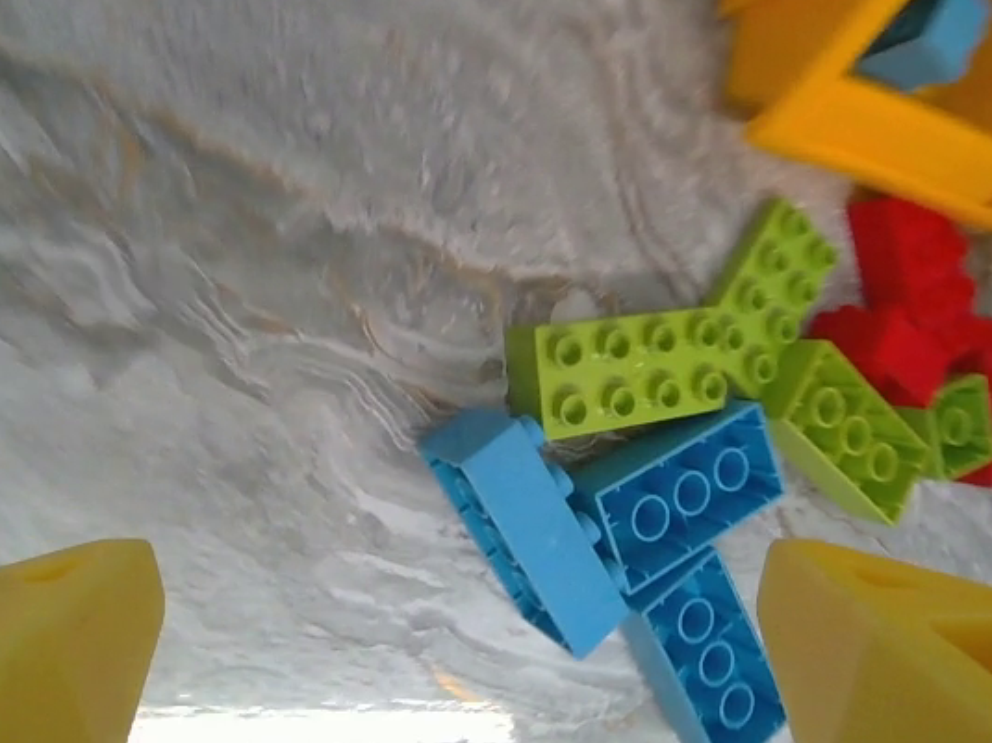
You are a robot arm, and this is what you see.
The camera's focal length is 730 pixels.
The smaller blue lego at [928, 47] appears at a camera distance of 9.5 inches.
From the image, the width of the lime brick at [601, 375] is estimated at 1.2 inches.
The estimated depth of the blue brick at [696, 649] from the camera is 8.5 inches.
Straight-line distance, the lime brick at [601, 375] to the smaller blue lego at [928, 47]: 6.5 inches.
